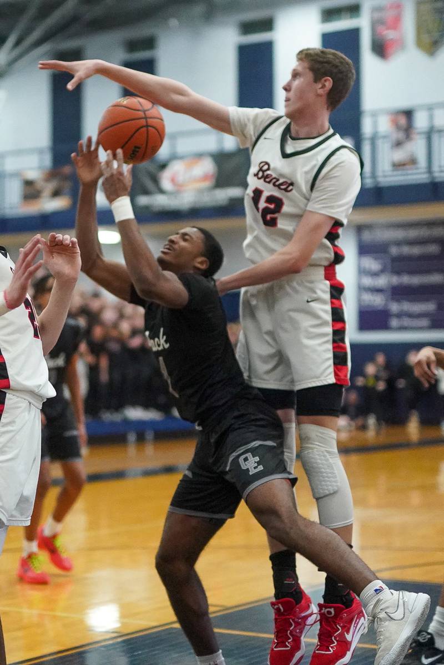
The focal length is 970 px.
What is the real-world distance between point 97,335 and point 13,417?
12.0 m

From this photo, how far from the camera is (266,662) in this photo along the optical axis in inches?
153

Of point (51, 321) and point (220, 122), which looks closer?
point (51, 321)

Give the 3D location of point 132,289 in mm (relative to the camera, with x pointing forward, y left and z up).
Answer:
(3906, 360, 173)

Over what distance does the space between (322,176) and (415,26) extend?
52.6 ft

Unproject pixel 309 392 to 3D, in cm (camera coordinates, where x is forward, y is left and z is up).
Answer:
(371, -34, -23)

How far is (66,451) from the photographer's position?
6316 mm

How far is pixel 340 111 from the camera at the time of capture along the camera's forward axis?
19094 mm

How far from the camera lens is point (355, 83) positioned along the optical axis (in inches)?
750

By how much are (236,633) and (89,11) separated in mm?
18517

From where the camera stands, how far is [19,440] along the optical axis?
3.07 meters

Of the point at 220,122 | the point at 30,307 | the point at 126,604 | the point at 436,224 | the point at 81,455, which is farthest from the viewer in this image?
the point at 436,224

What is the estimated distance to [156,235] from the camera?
67.3 ft

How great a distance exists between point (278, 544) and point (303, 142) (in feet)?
5.26

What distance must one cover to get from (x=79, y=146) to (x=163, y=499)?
580 cm

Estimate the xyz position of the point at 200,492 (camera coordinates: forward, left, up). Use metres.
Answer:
(3.62, 0.08, -0.60)

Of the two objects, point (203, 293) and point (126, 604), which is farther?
point (126, 604)

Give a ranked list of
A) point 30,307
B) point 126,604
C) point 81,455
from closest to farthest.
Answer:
point 30,307
point 126,604
point 81,455

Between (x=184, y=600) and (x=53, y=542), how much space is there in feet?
9.40

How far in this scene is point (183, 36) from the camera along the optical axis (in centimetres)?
2094

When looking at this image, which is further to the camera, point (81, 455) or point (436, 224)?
point (436, 224)

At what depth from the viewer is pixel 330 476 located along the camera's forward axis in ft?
12.0

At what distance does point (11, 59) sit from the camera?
21.5 metres
